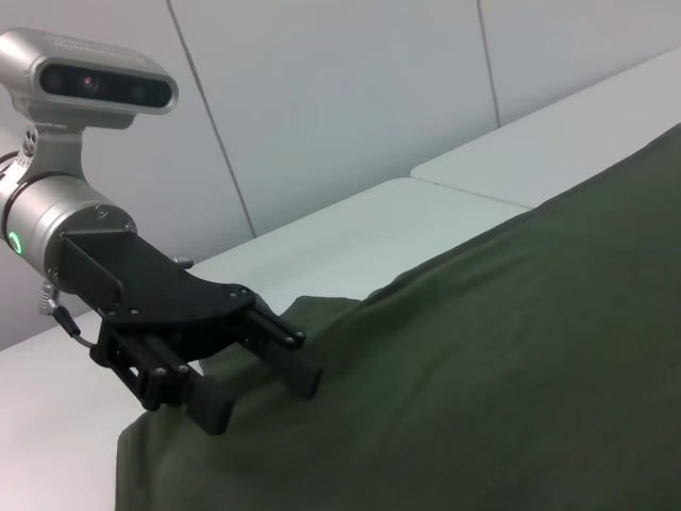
Q: What's the distance to the cloth located at x=510, y=373 from the camera position? Roughly is fine. Reply in plain English.
A: The cloth located at x=510, y=373 lies at roughly 42 centimeters from the camera.
Q: How far into the scene is the point at x=186, y=431, counting from the camera? Roughly is fine. Reply in plain English.
A: The point at x=186, y=431 has a depth from the camera of 46 centimeters.
Q: Need to know the nearer one: the point at x=433, y=259 or the point at x=613, y=93. Reply in plain English.
A: Between the point at x=433, y=259 and the point at x=613, y=93, the one that comes first in depth is the point at x=433, y=259.
Q: Checking: how far is the point at x=99, y=183 from my camera right now? Roughly is fine. Reply in plain English.
A: The z-distance from the camera to the point at x=99, y=183 is 72 centimeters.
